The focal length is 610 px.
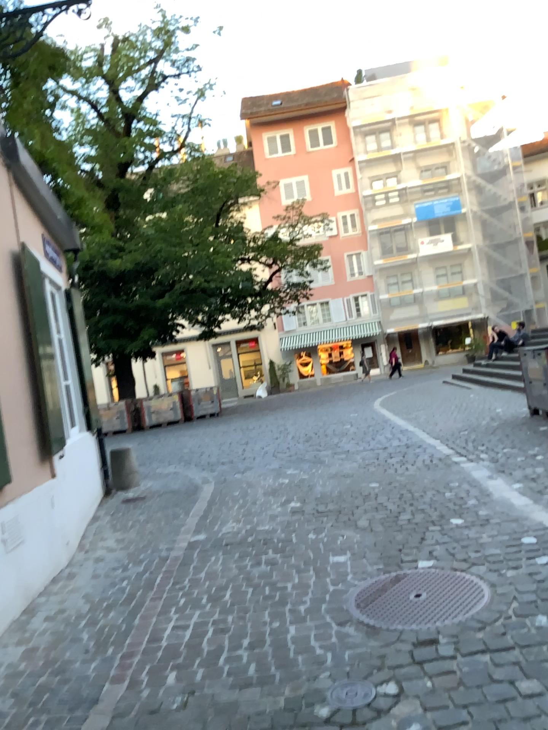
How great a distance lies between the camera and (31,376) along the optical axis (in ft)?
14.0

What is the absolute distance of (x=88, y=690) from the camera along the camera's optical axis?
261 cm

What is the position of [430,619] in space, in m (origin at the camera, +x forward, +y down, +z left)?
(2.80, 1.21, -0.73)

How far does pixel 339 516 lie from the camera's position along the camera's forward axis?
457 cm

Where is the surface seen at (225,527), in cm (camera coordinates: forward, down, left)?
(466, 131, 36)

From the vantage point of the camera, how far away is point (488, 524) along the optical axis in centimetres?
397

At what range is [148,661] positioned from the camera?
280cm

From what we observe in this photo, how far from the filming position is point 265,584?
3.46 metres

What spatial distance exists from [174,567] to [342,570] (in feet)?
3.79

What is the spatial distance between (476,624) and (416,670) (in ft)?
1.46

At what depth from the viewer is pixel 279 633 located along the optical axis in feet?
9.41

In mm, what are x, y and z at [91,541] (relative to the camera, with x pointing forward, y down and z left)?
(4699, 1432, 1405)

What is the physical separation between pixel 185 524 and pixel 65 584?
1203 mm

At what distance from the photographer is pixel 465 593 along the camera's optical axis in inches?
118

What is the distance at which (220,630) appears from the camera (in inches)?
118
